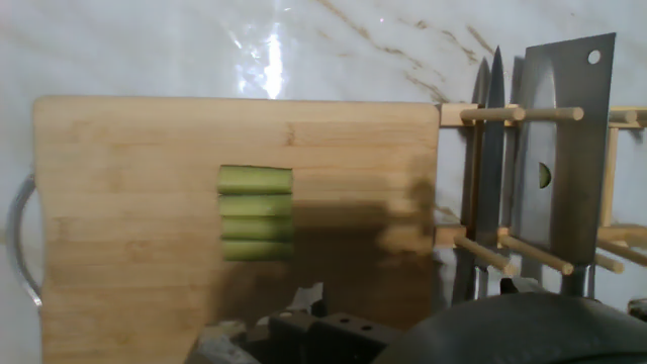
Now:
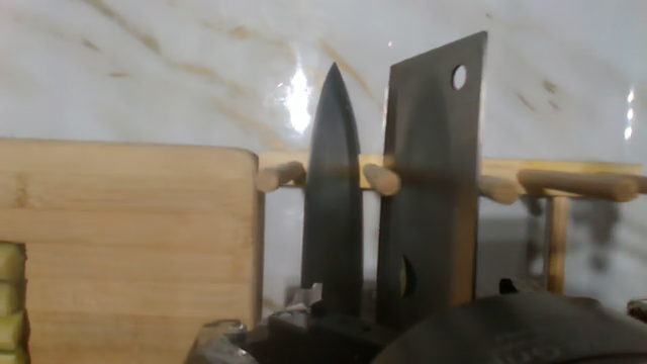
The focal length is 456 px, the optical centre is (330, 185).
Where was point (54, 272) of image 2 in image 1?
[312, 187]
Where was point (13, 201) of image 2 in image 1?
[285, 142]
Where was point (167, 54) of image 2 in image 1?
[373, 40]
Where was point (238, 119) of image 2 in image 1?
[418, 84]
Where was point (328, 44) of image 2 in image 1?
[476, 33]
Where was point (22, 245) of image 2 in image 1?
[291, 170]
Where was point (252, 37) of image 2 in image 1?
[428, 28]
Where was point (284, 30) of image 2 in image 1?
[449, 24]
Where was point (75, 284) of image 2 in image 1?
[326, 194]
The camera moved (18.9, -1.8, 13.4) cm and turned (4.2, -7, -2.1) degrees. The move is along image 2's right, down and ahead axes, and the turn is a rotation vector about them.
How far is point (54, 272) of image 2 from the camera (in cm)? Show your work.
In image 1: (312, 187)
Lens distortion: small
Without the rotation = (312, 187) rotated by (-4.2, 7, 2.1) degrees = (367, 221)
Parallax in x = 367 - 54 = 313 px
Pixels from centre = 367 - 330 = 37 px
Depth = (focal length * move right - pixels from centre * move ahead) / parallax = (456 * 18.9 - 37 * 13.4) / 313 = (8618.4 - 495.8) / 313 = 8122.6 / 313 = 26.0 cm
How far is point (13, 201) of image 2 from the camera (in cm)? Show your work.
In image 1: (285, 142)
Lens distortion: small
Without the rotation = (285, 142) rotated by (-4.2, 7, 2.1) degrees = (342, 175)
Parallax in x = 342 - 13 = 329 px
Pixels from centre = 342 - 330 = 12 px
Depth = (focal length * move right - pixels from centre * move ahead) / parallax = (456 * 18.9 - 12 * 13.4) / 329 = (8618.4 - 160.8) / 329 = 8457.6 / 329 = 25.7 cm
